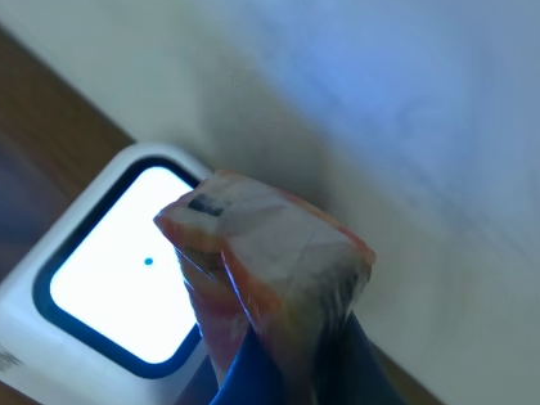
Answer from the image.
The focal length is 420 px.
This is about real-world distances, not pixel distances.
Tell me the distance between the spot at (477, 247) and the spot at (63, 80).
279 millimetres

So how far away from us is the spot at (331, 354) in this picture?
75 millimetres

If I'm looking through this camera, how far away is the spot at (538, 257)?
201 millimetres

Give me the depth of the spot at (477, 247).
216 millimetres

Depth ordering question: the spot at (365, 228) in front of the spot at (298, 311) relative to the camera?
No

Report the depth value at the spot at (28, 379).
187 millimetres

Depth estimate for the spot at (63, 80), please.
285 millimetres

